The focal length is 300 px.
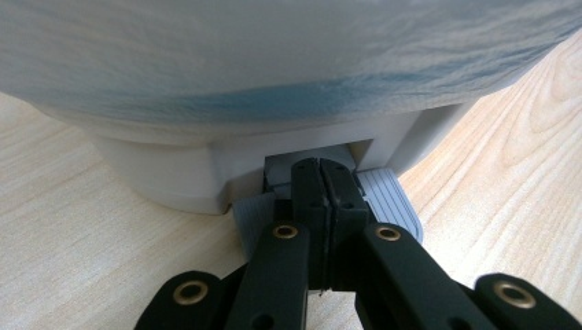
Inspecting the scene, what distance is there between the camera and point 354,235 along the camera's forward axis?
7.4 centimetres

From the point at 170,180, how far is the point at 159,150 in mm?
18

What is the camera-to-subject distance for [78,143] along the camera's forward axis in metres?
0.132

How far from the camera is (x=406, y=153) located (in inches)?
4.59

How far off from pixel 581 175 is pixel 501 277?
0.146m

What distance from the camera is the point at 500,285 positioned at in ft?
0.181

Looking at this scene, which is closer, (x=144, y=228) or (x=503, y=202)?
(x=144, y=228)

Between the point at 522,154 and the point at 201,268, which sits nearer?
the point at 201,268

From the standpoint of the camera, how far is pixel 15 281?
98 millimetres

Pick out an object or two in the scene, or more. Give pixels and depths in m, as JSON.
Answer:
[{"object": "grey ribbed foot pedal", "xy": [391, 200], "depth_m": 0.098}]

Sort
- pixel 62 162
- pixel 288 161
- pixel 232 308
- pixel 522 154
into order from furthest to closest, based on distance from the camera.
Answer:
pixel 522 154 → pixel 62 162 → pixel 288 161 → pixel 232 308

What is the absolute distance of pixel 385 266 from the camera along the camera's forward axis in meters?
0.059

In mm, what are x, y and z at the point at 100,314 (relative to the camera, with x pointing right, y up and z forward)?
(-61, -48, 95)

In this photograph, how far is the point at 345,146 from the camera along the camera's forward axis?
0.105 meters

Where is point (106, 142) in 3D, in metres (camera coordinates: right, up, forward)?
(-0.046, 0.006, 0.075)

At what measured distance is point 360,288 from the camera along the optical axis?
7.2 cm

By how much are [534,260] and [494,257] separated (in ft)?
0.057

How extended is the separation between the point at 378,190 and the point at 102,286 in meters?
0.099
